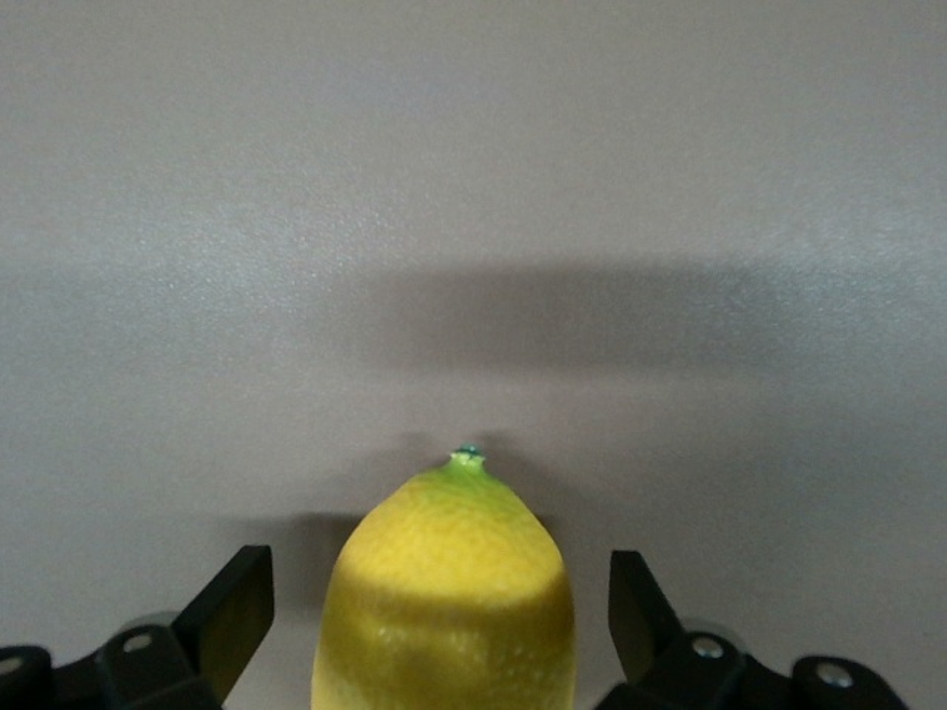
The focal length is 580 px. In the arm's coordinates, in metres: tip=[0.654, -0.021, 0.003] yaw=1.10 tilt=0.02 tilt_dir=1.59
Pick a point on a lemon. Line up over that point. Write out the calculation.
Lemon: at (449, 614)
Where the gripper would land: (442, 578)
Offset right in the image ~ 0.003 m
Offset up in the image ~ 0.015 m (measured in the arm's xy plane; from this camera angle, the point appears below the landing spot)
Image right, in the arm's axes = (cos(yaw), sin(yaw)) = (cos(1.10), sin(1.10)) = (0.454, 0.891)
Image up, in the arm's axes = (-sin(yaw), cos(yaw)) = (-0.891, 0.454)
Move = offset right * image right + offset up * image up = 0.003 * (0.454, 0.891) + 0.015 * (-0.891, 0.454) = (-0.012, 0.009) m
New position = tip + move = (0.654, -0.021) + (-0.012, 0.009) = (0.642, -0.012) m
Distance to move = sqrt((-0.012)**2 + 0.009**2) = 0.015 m
Lined up before the move (within 0.02 m)? 0.015 < 0.02, so yes
